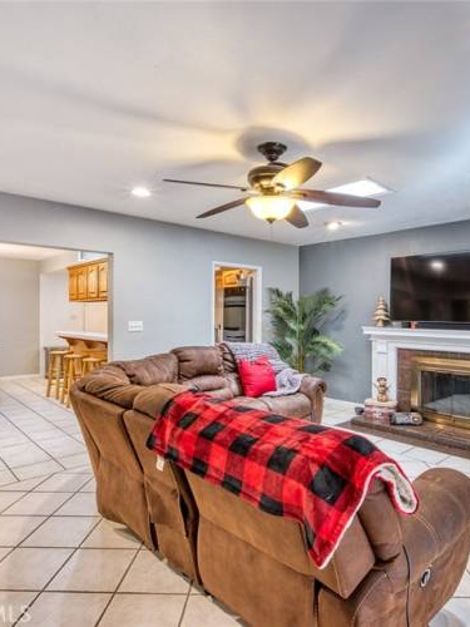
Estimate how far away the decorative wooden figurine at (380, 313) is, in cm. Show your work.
Edge pixels: (383, 297), (378, 326)
Actual size: about 38.2 cm
Size in pixels = sqrt((383 - 378)^2 + (326 - 297)^2) = 29 px
Focal length: about 410 px
Depth = focal length * actual size / size in pixels = 410 * 38.2 / 29 = 540.1 cm
